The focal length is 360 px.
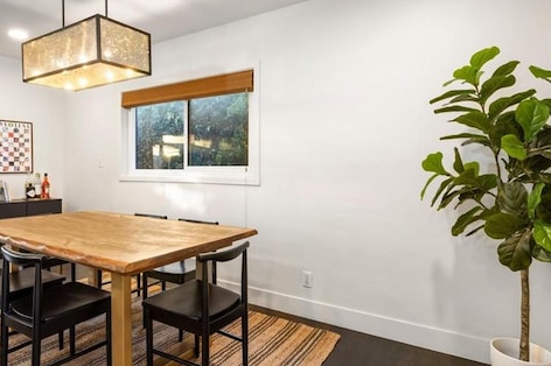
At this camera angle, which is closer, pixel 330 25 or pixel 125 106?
pixel 330 25

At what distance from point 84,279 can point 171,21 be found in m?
2.79

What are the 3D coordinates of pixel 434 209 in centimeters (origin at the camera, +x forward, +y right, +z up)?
(247, 106, -17)

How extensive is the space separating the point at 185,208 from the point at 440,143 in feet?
7.89

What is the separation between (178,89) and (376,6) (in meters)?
2.00

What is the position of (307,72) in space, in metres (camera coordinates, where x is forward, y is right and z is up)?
(2.89, 0.25, 0.89)

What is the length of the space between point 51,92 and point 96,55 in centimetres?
319

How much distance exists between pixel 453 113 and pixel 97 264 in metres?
2.29

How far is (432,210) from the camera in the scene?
2466 mm

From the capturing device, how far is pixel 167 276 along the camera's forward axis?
8.49ft

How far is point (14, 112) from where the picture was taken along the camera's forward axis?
13.8 ft

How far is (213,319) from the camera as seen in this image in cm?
182

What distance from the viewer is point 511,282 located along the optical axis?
89.2 inches

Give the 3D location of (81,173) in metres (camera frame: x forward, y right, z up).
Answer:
(4.52, -2.52, 0.13)

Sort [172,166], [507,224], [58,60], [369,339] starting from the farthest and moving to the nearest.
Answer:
[172,166] → [369,339] → [58,60] → [507,224]

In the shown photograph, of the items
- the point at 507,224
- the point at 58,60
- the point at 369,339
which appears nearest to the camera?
the point at 507,224

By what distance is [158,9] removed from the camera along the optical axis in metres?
2.93

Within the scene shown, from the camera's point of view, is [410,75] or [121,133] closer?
[410,75]

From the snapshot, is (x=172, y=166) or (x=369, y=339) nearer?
(x=369, y=339)

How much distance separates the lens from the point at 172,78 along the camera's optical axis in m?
3.64

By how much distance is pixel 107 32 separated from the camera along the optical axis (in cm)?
206

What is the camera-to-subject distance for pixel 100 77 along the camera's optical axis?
255 cm

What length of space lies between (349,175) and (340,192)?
0.15 m
